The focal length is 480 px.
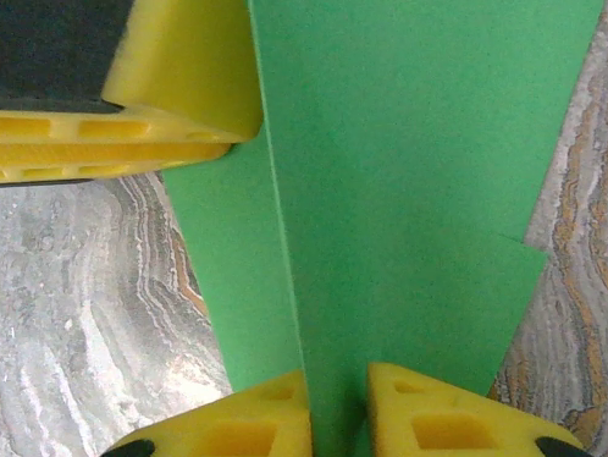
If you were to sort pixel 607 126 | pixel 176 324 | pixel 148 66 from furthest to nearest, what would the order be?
pixel 176 324, pixel 607 126, pixel 148 66

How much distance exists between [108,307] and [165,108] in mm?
78

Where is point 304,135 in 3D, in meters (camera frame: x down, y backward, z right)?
(-0.021, -0.106, 0.000)

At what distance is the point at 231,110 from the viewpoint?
87mm

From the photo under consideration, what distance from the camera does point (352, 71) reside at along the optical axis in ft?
0.354

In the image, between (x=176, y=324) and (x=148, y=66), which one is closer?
(x=148, y=66)

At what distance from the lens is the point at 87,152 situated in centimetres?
9.3

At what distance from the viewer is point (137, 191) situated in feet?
0.428

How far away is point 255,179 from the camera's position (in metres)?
0.114

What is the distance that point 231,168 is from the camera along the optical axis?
117 millimetres

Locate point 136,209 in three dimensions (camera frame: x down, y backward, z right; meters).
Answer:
(-0.005, -0.130, -0.044)

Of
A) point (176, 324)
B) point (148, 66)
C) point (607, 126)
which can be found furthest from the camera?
point (176, 324)

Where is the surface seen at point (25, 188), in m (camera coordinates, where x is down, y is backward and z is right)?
(-0.012, -0.145, -0.081)

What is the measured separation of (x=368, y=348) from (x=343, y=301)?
0.011m

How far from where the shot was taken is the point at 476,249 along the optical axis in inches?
3.81

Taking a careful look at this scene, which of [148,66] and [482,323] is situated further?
[482,323]

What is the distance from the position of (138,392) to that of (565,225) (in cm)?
10.7

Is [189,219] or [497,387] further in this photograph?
[189,219]

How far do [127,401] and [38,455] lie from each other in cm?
3.0

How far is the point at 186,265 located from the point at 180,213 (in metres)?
0.013

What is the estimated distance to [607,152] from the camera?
0.299 feet

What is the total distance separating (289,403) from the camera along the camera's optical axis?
0.076 meters

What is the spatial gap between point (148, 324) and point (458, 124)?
0.089 metres
